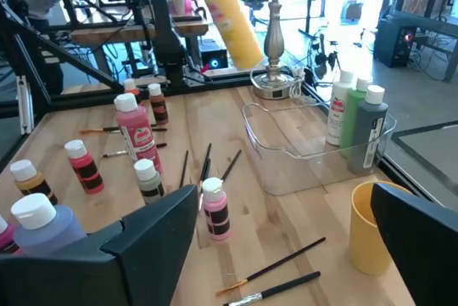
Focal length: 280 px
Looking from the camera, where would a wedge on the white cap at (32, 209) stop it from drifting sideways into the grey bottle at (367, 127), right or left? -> right
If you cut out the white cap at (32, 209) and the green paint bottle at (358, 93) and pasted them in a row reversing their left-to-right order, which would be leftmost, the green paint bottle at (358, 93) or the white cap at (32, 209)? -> the green paint bottle
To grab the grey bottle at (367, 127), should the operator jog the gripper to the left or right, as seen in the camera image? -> right
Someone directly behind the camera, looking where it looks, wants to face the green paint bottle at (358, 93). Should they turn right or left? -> right
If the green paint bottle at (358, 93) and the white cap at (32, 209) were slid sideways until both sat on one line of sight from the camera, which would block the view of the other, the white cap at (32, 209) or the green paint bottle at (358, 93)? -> the white cap
